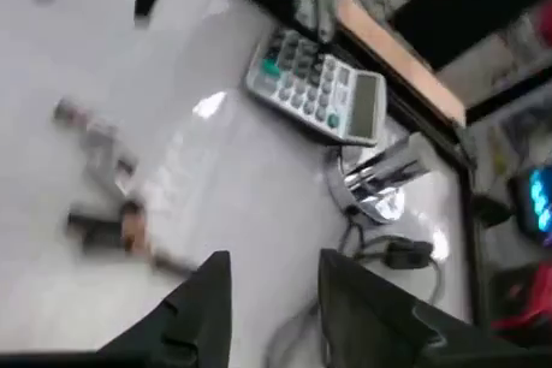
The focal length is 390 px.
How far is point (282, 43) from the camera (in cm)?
41.1
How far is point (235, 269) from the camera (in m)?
0.291
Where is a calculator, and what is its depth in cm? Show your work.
Position in the image: (330, 94)
Edges: (254, 54), (383, 121)
Span in pixels = √((383 - 254)² + (121 - 54)²) = 145 px
True span ≈ 14.6 cm
Distance from the camera = focal length · true span / span in pixels = 390 · 14.6 / 145 = 39.3 cm
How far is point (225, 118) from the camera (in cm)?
34.5
